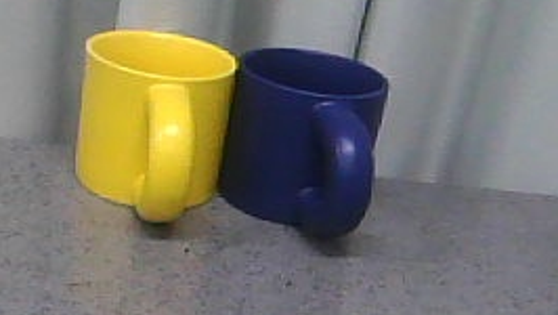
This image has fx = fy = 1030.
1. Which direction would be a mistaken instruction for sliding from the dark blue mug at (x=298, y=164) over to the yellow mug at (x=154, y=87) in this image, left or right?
right
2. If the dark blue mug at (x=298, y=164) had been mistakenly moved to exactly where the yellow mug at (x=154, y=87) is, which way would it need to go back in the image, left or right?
right
